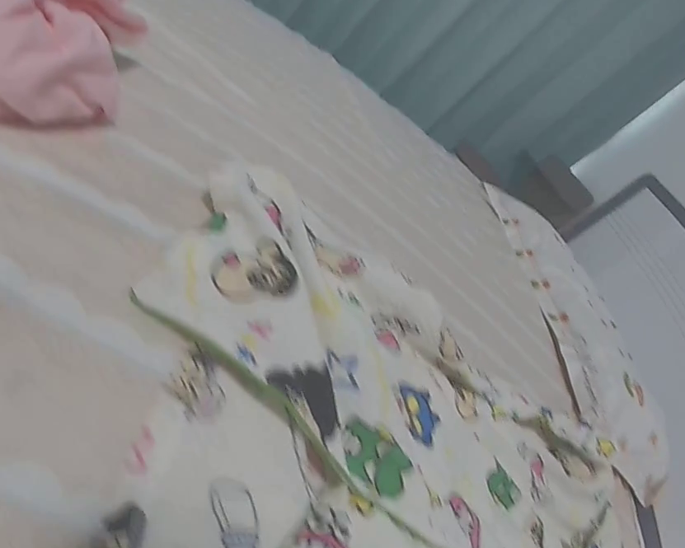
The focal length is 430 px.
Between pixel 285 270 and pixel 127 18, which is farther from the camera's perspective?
pixel 127 18

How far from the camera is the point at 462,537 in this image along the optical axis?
24.0cm

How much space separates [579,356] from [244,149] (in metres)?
0.64

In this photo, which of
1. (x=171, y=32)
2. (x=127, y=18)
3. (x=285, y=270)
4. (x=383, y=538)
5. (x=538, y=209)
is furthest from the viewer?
(x=538, y=209)

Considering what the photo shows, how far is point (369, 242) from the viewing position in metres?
0.43

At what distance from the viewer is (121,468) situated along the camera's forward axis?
5.04 inches

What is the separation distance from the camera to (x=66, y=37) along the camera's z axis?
8.37 inches

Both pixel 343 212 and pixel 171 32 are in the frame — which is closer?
pixel 343 212

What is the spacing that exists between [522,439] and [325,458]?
0.27 m

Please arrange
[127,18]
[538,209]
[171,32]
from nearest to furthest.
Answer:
1. [127,18]
2. [171,32]
3. [538,209]

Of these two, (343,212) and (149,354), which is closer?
(149,354)

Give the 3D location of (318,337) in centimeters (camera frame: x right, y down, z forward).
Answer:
(-1.2, 3.3, 23.1)

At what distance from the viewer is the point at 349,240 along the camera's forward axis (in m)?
0.40

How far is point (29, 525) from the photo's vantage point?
0.09 m

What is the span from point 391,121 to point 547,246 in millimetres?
427

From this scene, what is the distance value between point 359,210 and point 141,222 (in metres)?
0.28

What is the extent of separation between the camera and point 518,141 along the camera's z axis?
5.501 feet

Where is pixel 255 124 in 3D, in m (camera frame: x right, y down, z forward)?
(-0.080, -0.152, 0.432)

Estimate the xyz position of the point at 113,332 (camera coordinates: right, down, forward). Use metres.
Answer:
(-0.097, 0.022, 0.165)

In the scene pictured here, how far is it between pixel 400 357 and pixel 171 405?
0.18 m

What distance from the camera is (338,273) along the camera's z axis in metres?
0.29

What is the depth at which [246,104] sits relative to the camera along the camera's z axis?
0.46 metres

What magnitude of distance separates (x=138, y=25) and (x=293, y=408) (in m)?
0.34
